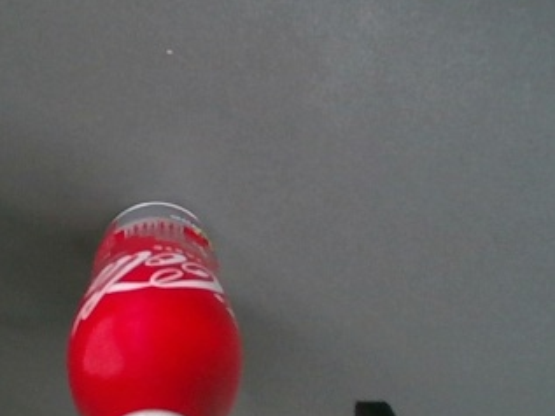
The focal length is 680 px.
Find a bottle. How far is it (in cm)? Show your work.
Pixel: (153, 339)
Edges: (74, 398), (233, 398)
Span in the image = 233 - 74 = 159 px
Physical span: about 4.0 cm
Distance = focal length * physical span / span in the image = 680 * 4.0 / 159 = 17.1 cm
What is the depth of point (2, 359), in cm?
29.9
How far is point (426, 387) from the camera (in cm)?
31.7
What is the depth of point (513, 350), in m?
0.319
